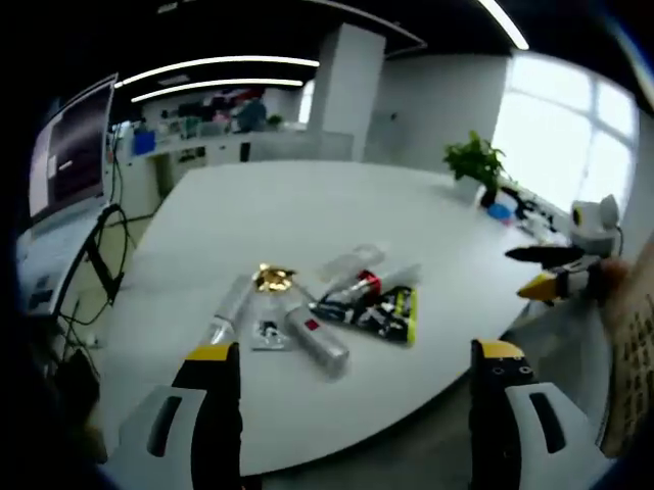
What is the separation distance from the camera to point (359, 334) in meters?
0.27

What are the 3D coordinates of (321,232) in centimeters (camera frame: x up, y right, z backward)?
(4.2, -5.4, -47.2)

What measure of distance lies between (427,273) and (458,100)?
2.69 meters

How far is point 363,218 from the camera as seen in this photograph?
0.56m

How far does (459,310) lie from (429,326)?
0.08 m

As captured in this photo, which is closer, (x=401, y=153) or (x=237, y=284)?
(x=237, y=284)

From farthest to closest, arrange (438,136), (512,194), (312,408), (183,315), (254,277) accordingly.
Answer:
(438,136), (512,194), (254,277), (183,315), (312,408)

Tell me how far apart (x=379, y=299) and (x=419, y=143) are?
292.8 cm

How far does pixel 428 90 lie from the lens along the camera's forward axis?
217.4 centimetres

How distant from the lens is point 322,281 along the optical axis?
32.6 cm

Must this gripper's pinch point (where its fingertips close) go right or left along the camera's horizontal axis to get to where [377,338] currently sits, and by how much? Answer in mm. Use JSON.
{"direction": "right", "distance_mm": 43}

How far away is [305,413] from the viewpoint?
0.555ft

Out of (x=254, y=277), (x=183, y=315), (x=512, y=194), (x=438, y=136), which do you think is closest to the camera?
(x=183, y=315)

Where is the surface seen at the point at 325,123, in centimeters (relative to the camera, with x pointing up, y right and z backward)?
(161.1, -26.0, -237.7)

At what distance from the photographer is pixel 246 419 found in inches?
5.87

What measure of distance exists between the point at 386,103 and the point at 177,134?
405.7cm

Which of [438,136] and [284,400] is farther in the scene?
[438,136]

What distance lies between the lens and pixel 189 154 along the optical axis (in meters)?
2.76

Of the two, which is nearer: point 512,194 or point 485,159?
point 485,159

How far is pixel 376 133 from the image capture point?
124.97 inches

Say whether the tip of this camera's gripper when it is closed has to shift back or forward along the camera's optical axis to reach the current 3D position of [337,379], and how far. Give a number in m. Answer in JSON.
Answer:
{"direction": "forward", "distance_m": 0.086}

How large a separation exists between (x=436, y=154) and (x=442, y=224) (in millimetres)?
2321

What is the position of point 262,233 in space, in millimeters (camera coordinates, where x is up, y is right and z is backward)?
(38, -177, -433)

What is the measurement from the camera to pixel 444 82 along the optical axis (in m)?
1.94

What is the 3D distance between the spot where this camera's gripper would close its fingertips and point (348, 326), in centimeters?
15.9

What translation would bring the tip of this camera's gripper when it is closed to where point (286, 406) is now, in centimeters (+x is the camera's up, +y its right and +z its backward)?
(-10.7, -5.8, -4.8)

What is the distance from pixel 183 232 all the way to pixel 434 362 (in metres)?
0.54
